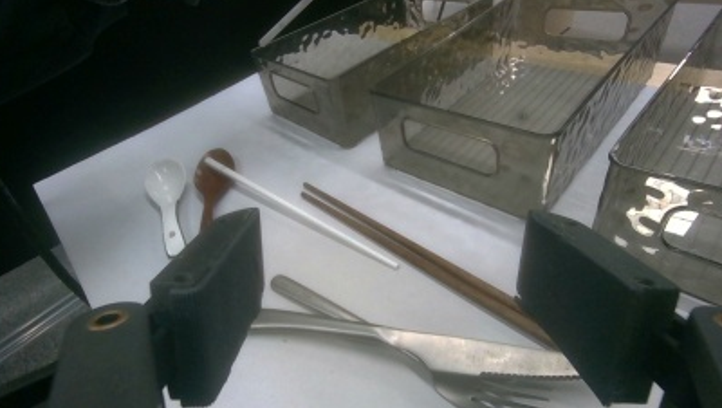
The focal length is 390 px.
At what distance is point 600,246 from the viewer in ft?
0.261

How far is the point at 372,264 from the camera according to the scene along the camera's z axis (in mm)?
286

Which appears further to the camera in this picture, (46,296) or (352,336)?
(46,296)

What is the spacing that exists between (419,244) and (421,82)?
0.163 metres

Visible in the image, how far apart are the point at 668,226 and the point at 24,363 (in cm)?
149.0

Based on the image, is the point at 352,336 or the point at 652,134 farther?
the point at 652,134

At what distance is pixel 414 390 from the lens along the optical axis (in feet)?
0.702

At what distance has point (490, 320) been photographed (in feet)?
0.779

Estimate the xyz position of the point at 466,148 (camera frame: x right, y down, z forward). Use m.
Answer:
(0.082, -0.043, 0.308)

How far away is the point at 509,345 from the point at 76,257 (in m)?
0.371

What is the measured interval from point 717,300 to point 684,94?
200 millimetres

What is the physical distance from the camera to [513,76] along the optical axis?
0.445 meters

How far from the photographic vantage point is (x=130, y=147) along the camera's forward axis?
489mm

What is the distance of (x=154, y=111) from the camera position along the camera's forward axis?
1.089 meters

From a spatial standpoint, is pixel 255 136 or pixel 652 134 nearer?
pixel 652 134

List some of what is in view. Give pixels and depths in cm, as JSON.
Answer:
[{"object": "white ceramic spoon", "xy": [166, 192], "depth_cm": 39.2}, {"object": "metal knife", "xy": [425, 342], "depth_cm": 21.8}, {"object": "brown spoon", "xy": [210, 174], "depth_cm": 38.7}]

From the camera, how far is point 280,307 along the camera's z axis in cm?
27.1

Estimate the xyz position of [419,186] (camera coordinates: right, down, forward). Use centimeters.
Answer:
(5.0, -1.5, 33.8)
